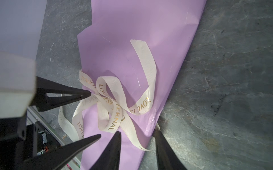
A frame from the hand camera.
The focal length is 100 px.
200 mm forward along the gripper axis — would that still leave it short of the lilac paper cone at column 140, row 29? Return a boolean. false
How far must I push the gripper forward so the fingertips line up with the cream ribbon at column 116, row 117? 70 mm more.
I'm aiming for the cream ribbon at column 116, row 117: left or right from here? It's left for the cream ribbon at column 116, row 117.
